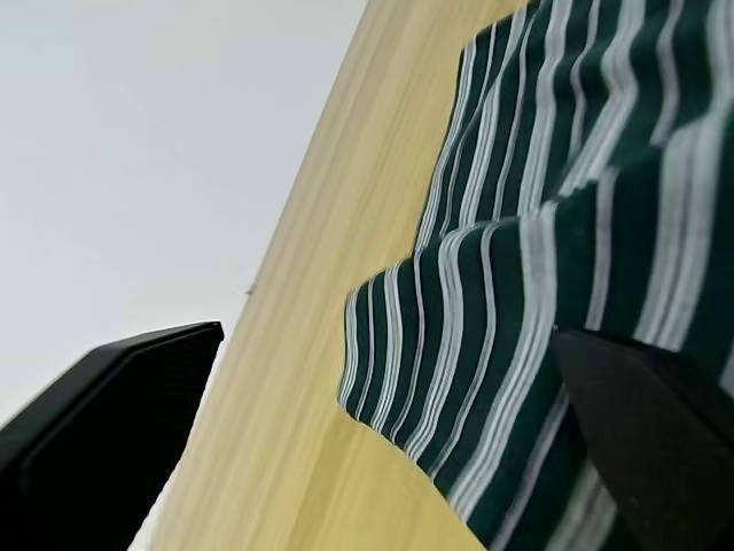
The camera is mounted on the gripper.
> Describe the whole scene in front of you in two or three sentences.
A dark green cloth with pale stripes lies loosely folded on a light wooden surface. Beyond the edge of the wood is a plain, pale background. Two black gripper fingers reach into the view from the lower left and lower right.
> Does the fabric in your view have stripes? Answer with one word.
Yes
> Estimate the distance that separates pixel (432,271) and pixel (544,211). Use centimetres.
7.0
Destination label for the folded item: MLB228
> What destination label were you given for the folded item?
The destination label for the folded item is MLB228.
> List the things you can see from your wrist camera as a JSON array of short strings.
["striped cloth", "wooden surface", "pale plain background", "black gripper fingers"]
